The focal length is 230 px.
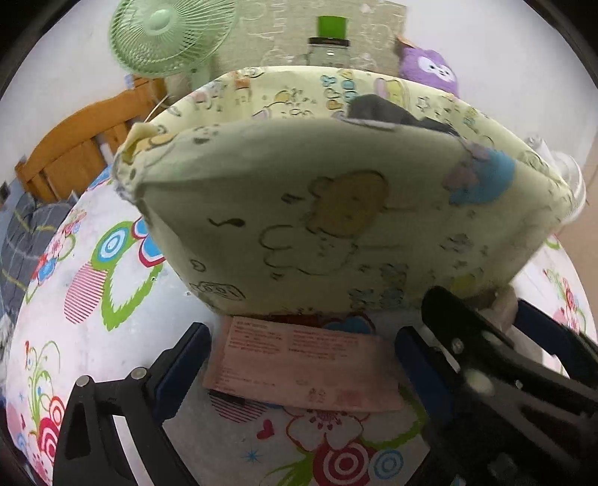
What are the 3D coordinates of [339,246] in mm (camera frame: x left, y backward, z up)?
(-11, -68, 4)

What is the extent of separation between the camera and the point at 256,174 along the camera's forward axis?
4.3 centimetres

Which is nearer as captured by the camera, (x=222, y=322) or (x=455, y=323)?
(x=455, y=323)

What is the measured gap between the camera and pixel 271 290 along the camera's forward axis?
0.281 ft

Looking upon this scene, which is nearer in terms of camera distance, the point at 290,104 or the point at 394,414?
the point at 394,414

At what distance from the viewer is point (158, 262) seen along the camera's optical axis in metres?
0.141

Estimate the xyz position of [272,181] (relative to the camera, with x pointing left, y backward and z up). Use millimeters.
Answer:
(6, -46, 17)

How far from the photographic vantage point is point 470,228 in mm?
63

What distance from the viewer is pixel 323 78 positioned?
0.441ft

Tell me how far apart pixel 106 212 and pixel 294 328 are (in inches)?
9.34

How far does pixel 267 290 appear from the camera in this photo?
0.278ft

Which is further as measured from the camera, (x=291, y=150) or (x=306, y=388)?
(x=306, y=388)

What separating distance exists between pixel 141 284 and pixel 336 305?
12.9cm

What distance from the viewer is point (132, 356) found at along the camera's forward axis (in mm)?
101

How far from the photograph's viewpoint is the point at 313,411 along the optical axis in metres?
0.091

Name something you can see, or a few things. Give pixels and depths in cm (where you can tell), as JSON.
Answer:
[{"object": "pale green cartoon-print fabric bin", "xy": [336, 224], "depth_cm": 6.0}, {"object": "flower-patterned bedsheet", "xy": [93, 299]}, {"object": "flat pink printed packet", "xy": [299, 370], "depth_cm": 9.6}]

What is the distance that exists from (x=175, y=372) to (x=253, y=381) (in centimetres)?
3.6

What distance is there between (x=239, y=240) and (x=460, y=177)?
0.062 metres
